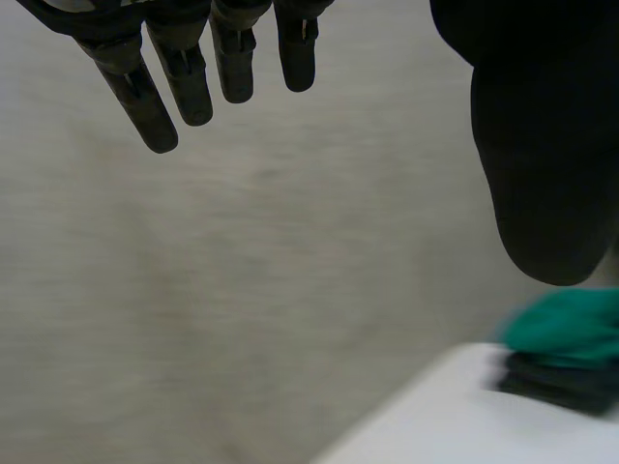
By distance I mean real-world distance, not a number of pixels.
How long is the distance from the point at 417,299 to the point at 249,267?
0.448 m

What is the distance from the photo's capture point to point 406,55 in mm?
1170

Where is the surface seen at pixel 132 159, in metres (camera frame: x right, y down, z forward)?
(-0.323, -0.137, 0.689)

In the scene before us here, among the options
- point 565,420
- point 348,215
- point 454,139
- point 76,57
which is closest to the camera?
point 565,420

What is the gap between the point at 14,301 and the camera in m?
0.555

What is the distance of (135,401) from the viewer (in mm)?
601

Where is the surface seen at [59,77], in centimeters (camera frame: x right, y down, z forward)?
(-44.0, -27.7, 66.0)

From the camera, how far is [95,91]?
684 millimetres

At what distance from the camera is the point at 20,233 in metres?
0.578

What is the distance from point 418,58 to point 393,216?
57.1 centimetres

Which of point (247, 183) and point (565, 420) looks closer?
point (565, 420)

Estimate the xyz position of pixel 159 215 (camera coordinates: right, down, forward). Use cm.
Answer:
(-27.5, -3.7, 68.9)

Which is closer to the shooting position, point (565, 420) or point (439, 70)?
point (565, 420)

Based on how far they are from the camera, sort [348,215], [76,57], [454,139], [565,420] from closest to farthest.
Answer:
1. [565,420]
2. [76,57]
3. [348,215]
4. [454,139]

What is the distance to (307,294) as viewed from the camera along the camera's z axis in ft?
2.623

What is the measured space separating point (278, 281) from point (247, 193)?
193 millimetres

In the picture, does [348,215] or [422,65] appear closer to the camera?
[348,215]

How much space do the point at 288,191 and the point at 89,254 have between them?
40.4 cm

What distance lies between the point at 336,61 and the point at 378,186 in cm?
35.7

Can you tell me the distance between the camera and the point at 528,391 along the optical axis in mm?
617

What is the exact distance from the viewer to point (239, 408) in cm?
67.8

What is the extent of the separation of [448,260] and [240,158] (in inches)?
24.59

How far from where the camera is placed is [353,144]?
97.0cm
